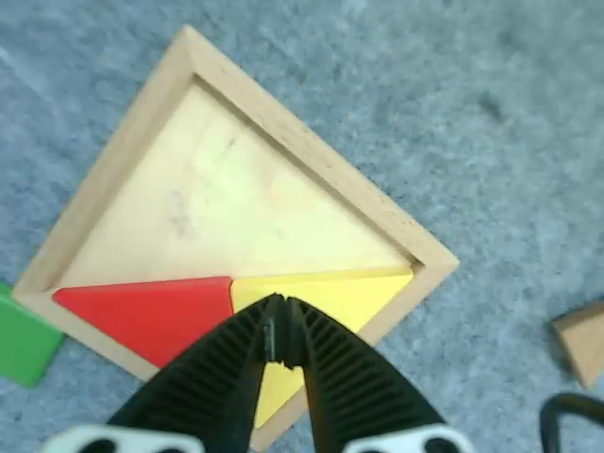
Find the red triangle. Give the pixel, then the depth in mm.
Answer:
[156,317], 165 mm

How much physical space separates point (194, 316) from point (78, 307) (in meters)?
0.044

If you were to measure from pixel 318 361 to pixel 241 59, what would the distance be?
0.320ft

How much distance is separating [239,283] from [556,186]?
0.397 feet

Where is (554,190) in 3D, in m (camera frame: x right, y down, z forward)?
(0.087, -0.013, 0.154)

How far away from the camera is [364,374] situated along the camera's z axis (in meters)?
0.093

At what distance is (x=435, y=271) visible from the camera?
156mm

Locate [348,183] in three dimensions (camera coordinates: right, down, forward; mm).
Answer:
(12, -15, 145)

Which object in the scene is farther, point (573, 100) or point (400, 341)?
point (400, 341)

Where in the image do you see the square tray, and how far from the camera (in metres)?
(216,188), 0.152 metres

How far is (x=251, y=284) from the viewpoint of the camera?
0.526 ft

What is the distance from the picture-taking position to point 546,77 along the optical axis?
5.51 inches

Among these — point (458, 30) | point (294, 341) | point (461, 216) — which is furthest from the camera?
point (461, 216)

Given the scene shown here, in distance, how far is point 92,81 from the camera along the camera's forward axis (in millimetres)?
142

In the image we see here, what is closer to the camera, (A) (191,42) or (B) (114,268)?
(A) (191,42)

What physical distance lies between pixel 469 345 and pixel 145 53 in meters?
0.164

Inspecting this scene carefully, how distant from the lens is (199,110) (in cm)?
14.2

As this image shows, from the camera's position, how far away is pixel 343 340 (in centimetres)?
10.7

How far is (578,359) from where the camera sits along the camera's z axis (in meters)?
0.169
